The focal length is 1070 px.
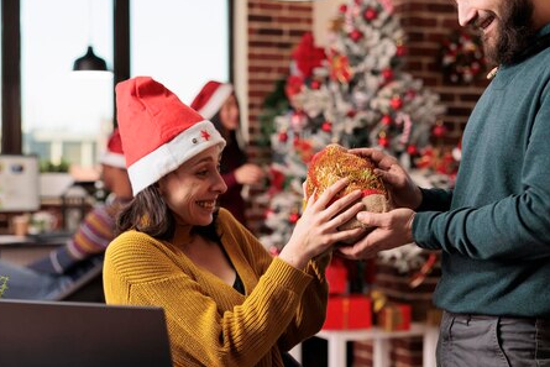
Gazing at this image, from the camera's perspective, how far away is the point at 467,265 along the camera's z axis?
2158 mm

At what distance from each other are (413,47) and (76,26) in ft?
9.43

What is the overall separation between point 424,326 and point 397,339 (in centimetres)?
59

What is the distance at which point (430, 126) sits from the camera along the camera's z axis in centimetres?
565

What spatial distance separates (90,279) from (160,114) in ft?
7.74

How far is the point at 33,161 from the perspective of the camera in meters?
7.28

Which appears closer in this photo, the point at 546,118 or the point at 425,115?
the point at 546,118

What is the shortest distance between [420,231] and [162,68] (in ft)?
19.6

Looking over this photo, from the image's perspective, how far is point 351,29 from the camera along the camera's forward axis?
5.68 meters

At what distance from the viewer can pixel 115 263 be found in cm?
211

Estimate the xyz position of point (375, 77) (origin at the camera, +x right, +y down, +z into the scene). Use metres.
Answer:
(0.52, -0.55, 5.57)

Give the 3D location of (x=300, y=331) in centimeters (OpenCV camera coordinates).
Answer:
(6, 33, 236)

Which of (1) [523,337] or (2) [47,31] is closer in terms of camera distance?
(1) [523,337]

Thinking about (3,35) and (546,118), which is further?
(3,35)

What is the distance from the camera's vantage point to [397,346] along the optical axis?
6.03 metres

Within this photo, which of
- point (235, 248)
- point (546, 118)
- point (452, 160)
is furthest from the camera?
point (452, 160)

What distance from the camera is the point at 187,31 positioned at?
8.00 m

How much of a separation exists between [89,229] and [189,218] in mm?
2281

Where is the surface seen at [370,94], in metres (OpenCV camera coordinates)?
(0.49, -0.46, 5.54)

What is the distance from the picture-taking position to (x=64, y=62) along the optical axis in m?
7.70

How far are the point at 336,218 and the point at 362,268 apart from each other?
3555mm

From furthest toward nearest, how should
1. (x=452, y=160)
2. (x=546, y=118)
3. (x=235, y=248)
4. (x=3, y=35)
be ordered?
(x=3, y=35), (x=452, y=160), (x=235, y=248), (x=546, y=118)

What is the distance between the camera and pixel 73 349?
1.58 meters
